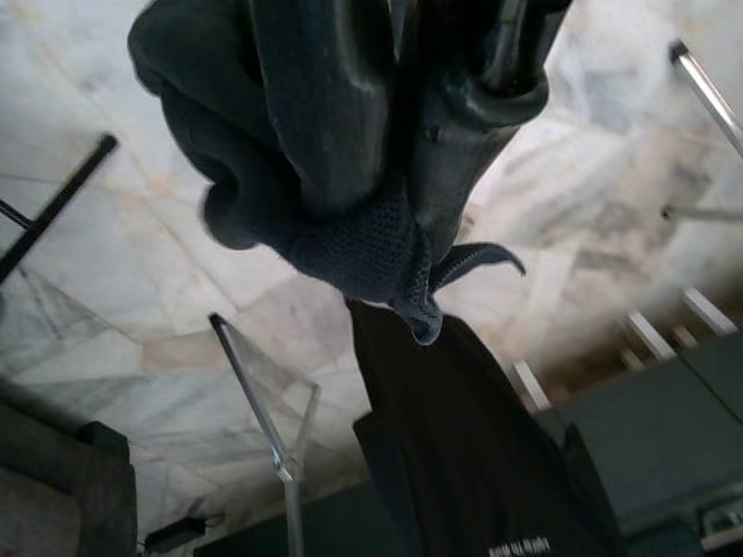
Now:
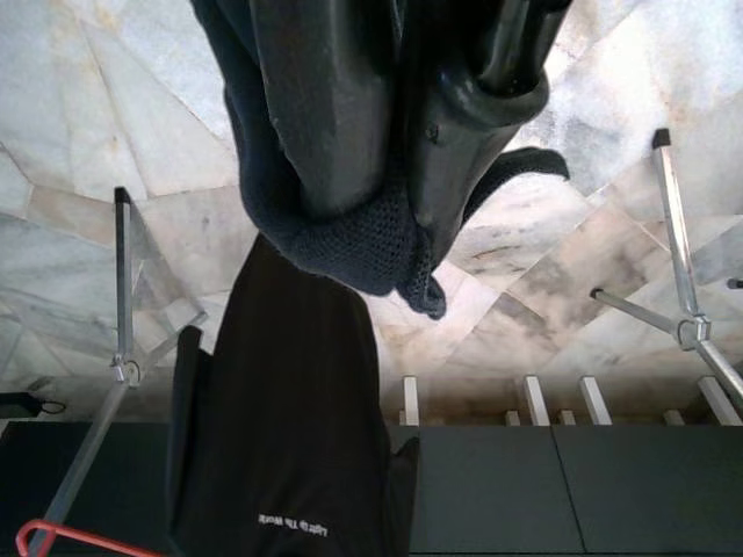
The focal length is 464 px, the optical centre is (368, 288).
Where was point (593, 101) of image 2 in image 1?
[600, 50]
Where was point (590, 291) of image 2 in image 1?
[660, 213]
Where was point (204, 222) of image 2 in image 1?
[292, 310]
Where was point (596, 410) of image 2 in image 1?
[709, 315]
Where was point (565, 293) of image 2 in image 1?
[637, 225]
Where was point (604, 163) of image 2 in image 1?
[631, 98]
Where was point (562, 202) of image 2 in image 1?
[603, 149]
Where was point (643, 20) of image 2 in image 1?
out of view
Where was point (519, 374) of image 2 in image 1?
[620, 315]
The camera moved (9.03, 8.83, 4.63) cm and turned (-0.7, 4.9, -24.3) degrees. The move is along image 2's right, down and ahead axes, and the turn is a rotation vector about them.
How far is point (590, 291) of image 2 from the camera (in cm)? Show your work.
In image 1: (660, 213)
Lens distortion: small
Corrected for the turn = (660, 213) rotated by (0.7, -4.9, 24.3) degrees = (614, 324)
Disparity in y = 324 − 291 = 33 px
Pixels from centre = 324 − 288 = 36 px
Depth = (focal length × move down − pixels from centre × move ahead) / disparity = (464 × 8.83 − 36 × 4.63) / 33 = (4097.12 − 166.68) / 33 = 3930.44 / 33 = 119.1 cm
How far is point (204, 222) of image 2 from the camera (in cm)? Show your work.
In image 1: (292, 310)
Lens distortion: small
Corrected for the turn = (292, 310) rotated by (0.7, -4.9, 24.3) degrees = (251, 263)
Disparity in x = 251 − 204 = 47 px
Pixels from centre = 251 − 368 = -117 px
Depth = (focal length × move right − pixels from centre × move ahead) / disparity = (464 × 9.03 − (-117) × 4.63) / 47 = (4189.92 − (-541.71)) / 47 = 4731.63 / 47 = 100.7 cm
